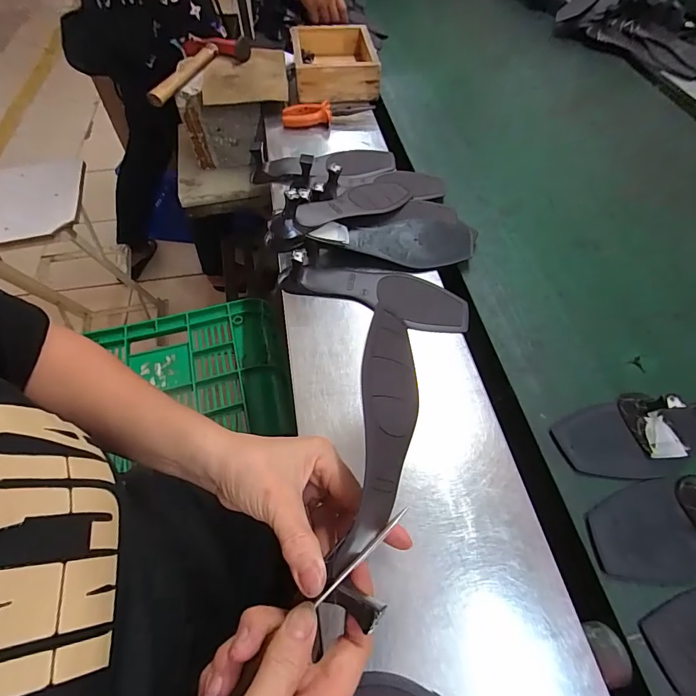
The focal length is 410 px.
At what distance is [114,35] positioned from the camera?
87.0 cm

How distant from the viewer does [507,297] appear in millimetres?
507

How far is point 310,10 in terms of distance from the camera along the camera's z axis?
88.1cm

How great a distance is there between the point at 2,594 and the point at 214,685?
12.0cm

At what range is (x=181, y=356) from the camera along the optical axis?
0.726m

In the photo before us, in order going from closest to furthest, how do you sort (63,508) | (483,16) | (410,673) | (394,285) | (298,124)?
(63,508)
(410,673)
(394,285)
(298,124)
(483,16)

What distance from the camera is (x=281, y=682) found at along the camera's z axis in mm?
206

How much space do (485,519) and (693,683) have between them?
17.8 cm

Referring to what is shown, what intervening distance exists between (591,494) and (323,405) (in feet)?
0.876

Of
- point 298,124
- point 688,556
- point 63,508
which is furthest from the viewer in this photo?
point 298,124

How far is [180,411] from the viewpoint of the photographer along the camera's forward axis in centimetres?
31.3

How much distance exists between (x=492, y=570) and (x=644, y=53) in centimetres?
112.7

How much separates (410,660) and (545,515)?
0.184 meters

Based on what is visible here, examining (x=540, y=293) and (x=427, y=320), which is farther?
(x=540, y=293)

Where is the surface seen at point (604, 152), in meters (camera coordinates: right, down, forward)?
(0.430, -0.329, 0.681)

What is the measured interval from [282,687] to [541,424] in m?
0.333

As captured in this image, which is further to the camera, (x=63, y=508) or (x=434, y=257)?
(x=434, y=257)

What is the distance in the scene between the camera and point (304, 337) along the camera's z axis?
1.521 ft

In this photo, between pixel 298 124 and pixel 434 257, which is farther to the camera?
pixel 298 124

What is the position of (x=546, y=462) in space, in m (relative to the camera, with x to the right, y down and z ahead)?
(0.197, 0.114, 0.401)

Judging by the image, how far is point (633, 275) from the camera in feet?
1.784

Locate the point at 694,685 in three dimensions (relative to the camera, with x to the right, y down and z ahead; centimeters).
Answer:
(25.8, 25.1, 30.2)

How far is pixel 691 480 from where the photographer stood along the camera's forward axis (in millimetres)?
384
